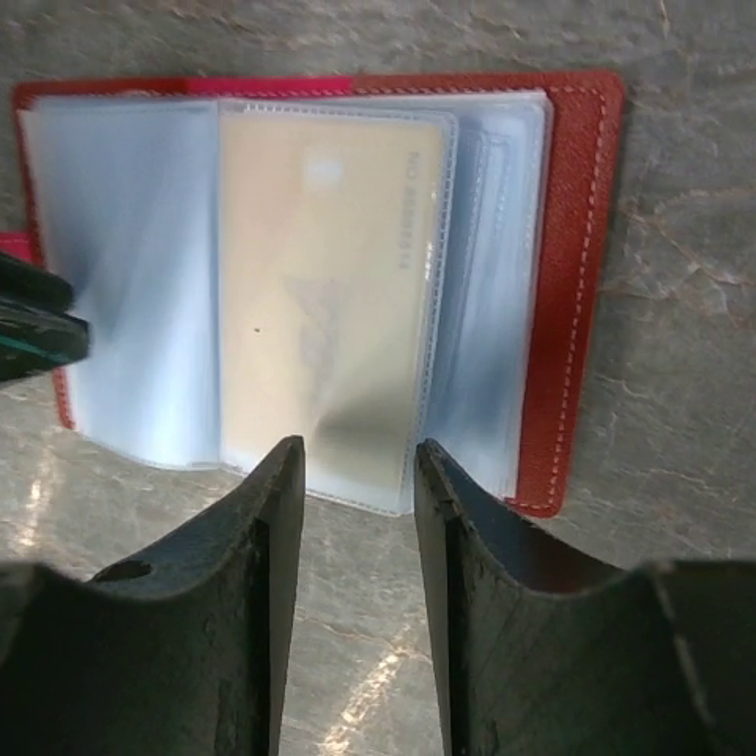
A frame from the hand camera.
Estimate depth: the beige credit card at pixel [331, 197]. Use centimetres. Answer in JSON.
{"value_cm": 14.2}
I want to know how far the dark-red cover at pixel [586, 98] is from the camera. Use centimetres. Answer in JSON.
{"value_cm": 12.9}
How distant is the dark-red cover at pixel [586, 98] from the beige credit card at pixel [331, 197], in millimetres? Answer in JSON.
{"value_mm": 58}
